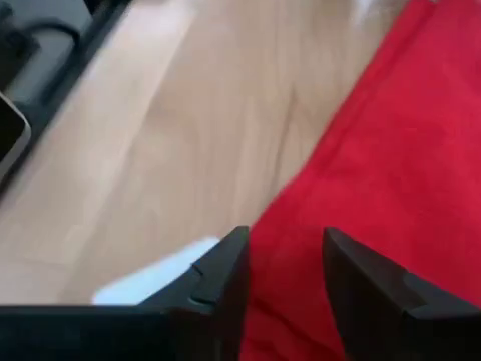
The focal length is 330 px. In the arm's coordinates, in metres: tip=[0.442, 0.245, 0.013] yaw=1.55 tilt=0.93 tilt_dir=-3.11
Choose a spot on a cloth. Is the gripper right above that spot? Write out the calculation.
Cloth: pixel (438, 174)
Where the gripper would land: (288, 250)
Error right in the picture ≈ 0.063 m
Error up in the picture ≈ 0.032 m
Picture right, in the arm's axes = (cos(yaw), sin(yaw)) = (cos(1.55), sin(1.55)) = (0.021, 1.000)
Picture up, in the arm's axes = (-sin(yaw), cos(yaw)) = (-1.000, 0.021)
Move = error right × picture right + error up × picture up = 0.063 × (0.021, 1.000) + 0.032 × (-1.000, 0.021) = (-0.031, 0.064) m
New position = tip + move = (0.442, 0.245) + (-0.031, 0.064) = (0.411, 0.309) m
Length of the move = √((-0.031)² + 0.064²) = 0.071 m
Lined up (within 0.02 m)? 0.071 ≥ 0.02, so no
